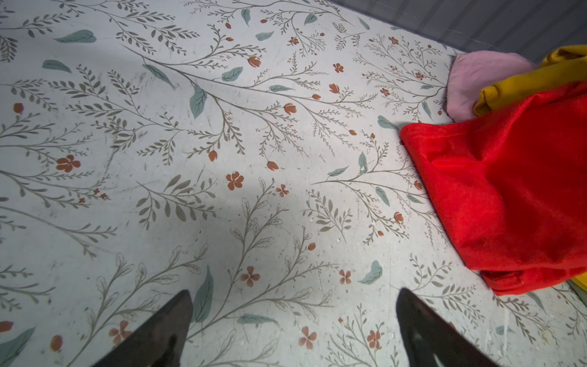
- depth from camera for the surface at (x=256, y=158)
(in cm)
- around 20.5 centimetres
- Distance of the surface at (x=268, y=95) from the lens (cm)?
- around 23.9 centimetres
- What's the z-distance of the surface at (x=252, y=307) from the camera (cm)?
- around 15.8 centimetres
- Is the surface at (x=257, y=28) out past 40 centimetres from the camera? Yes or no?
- no
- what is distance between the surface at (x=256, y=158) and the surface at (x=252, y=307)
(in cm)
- around 12.2 centimetres
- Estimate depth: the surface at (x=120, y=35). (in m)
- around 0.218 metres
